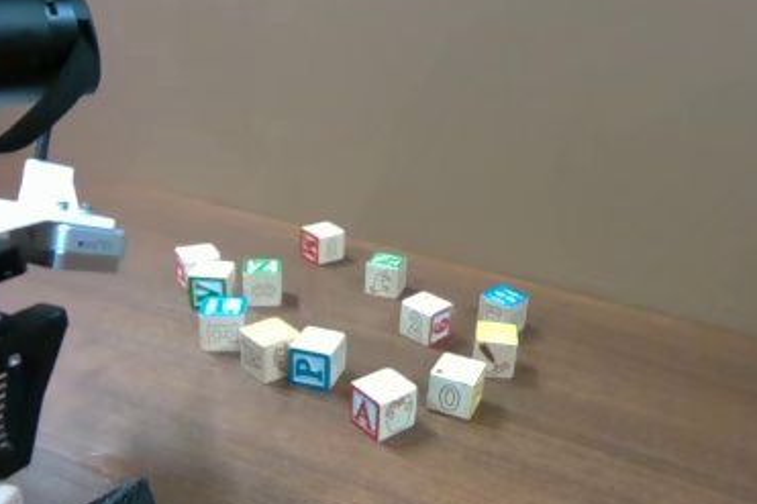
Between the cream cube near column 453, row 394 and the blue-edged cube near column 317, row 351, what's the distance?
A: 136mm
B: 65mm
C: 94mm
C: 94mm
the blue-edged cube near column 317, row 351 broader than 20mm
A: Yes
B: No
A: Yes
Give your best guess for how wide the cream cube near column 453, row 394 is.
A: 19mm
B: 35mm
C: 10mm
B: 35mm
